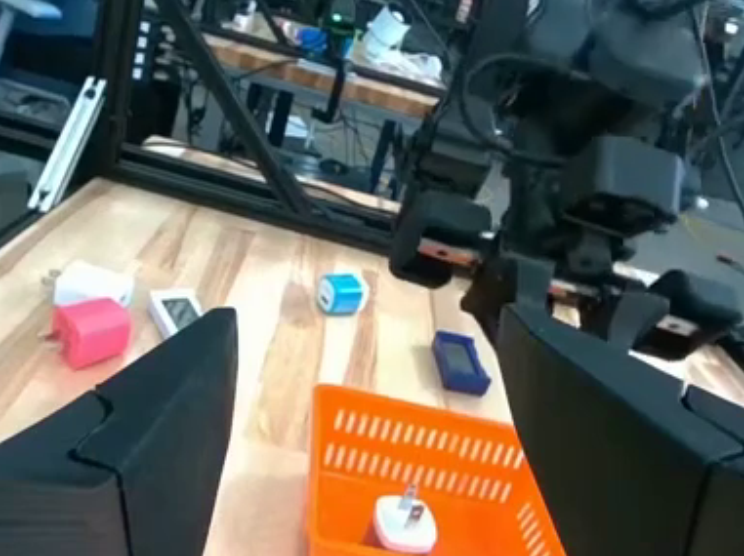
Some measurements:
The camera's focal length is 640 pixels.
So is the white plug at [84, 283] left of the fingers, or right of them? Left
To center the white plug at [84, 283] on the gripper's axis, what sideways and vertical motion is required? Left by 18.3 cm and down by 14.1 cm
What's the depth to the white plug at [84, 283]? About 45.9 cm
